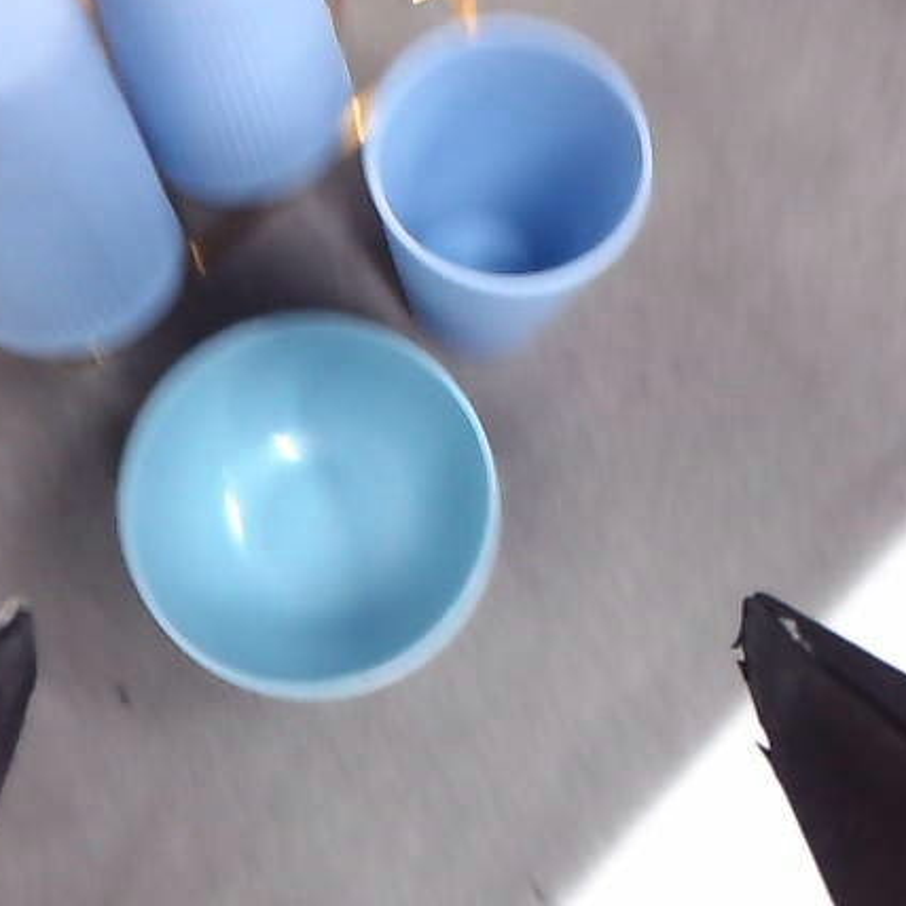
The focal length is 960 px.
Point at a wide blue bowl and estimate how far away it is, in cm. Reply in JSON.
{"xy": [312, 509], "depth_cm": 35.8}
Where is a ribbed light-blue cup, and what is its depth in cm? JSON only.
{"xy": [216, 22], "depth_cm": 28.3}
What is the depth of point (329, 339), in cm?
32.9
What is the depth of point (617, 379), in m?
0.382
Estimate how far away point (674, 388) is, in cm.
38.1
